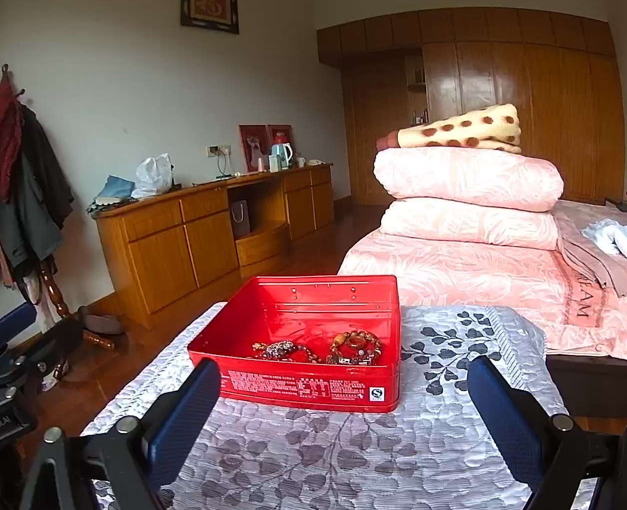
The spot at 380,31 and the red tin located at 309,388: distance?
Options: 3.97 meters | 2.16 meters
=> 3.97 meters
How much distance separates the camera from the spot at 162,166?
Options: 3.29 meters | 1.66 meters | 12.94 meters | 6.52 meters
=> 1.66 meters
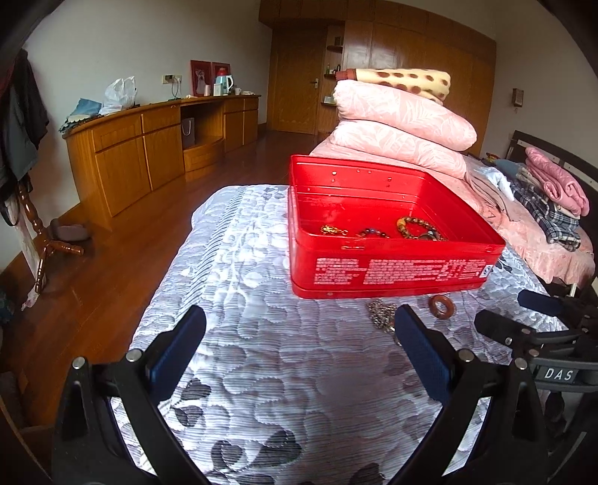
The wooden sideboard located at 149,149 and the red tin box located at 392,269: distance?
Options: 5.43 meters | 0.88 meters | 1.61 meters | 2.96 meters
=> 1.61 meters
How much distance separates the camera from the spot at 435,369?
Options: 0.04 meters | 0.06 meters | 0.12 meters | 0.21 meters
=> 0.06 meters
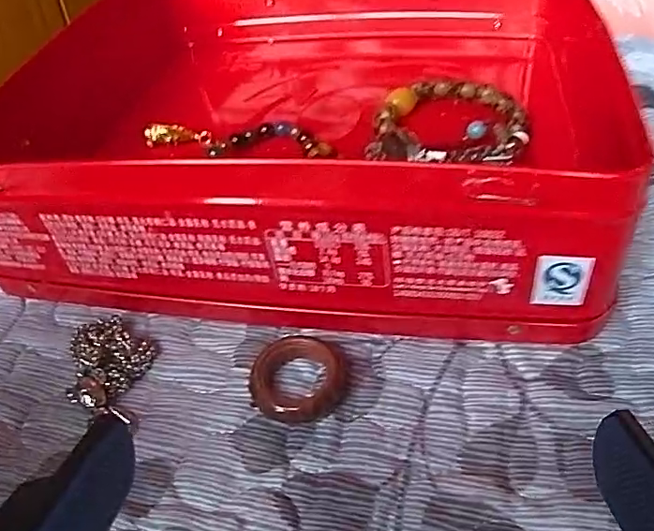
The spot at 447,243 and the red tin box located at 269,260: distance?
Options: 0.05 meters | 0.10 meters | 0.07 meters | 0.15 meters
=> 0.05 meters
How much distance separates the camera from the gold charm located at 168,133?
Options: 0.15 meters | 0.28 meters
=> 0.28 meters
